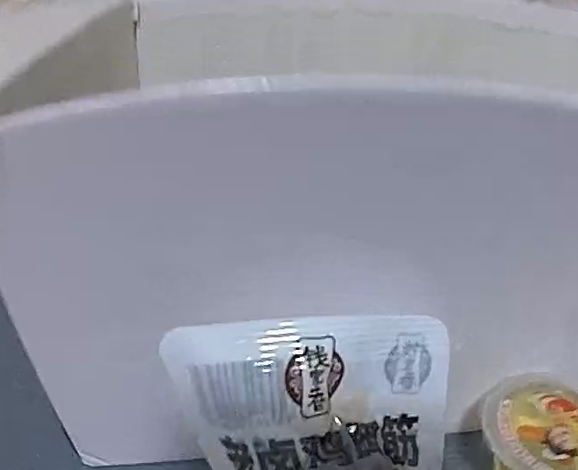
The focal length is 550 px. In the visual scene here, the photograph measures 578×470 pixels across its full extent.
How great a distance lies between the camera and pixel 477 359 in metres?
0.150

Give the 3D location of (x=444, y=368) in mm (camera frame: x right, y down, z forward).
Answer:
(38, 32, 126)

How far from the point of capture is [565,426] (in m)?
0.138

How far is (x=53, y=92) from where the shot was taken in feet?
0.560

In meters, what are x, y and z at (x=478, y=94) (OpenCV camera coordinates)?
(0.037, -0.031, 0.107)

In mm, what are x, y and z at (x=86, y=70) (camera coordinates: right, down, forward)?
(-82, -71, 207)

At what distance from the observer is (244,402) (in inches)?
4.56

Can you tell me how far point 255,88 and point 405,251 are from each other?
52 millimetres

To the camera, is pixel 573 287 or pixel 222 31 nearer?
pixel 573 287

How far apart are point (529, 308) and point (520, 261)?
18 mm

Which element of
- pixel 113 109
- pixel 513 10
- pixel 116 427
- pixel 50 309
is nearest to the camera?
pixel 113 109

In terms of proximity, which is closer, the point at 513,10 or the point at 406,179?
the point at 406,179

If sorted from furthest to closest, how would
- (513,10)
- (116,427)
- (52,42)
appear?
1. (52,42)
2. (513,10)
3. (116,427)

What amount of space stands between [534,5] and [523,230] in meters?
0.228

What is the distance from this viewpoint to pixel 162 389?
0.482 feet

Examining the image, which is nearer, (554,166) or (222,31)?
(554,166)

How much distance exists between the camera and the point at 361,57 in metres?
0.299

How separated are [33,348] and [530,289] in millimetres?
135

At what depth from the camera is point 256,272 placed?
0.421 feet

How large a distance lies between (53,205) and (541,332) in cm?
13.4

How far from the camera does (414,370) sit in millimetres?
124

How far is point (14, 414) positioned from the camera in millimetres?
185

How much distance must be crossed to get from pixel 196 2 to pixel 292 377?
234 mm
